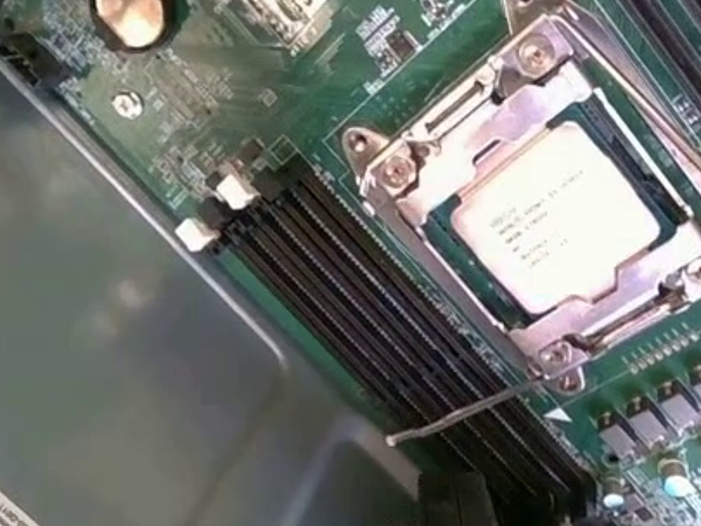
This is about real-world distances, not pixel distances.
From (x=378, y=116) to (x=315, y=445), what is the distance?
0.100 meters

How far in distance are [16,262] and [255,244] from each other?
6.5 cm

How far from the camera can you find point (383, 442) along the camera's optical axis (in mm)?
230

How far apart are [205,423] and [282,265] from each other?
5.4 centimetres

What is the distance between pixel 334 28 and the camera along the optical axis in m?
0.177

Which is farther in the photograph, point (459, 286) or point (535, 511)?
point (535, 511)

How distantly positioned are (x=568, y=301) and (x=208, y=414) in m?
0.102

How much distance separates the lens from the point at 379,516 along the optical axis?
0.212m

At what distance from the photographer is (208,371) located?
0.193 m

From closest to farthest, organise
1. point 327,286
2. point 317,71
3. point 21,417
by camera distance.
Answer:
point 21,417 → point 317,71 → point 327,286

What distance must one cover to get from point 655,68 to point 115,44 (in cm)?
14.0

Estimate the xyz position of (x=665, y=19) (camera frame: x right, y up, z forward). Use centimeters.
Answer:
(7.1, 5.5, 15.1)

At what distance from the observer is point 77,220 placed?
19.1cm

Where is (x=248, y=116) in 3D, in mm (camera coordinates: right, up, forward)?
(-28, 40, 194)

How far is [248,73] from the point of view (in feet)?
0.620

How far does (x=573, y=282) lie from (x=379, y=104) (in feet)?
0.229

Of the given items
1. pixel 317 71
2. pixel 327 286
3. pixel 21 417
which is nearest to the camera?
pixel 21 417

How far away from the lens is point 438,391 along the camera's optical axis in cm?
21.4

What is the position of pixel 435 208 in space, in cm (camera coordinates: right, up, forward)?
(2.3, 1.5, 18.4)

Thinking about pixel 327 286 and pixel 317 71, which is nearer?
pixel 317 71

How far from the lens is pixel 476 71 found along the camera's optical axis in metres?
0.166

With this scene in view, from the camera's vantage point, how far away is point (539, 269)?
179mm

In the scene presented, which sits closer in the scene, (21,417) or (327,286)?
(21,417)
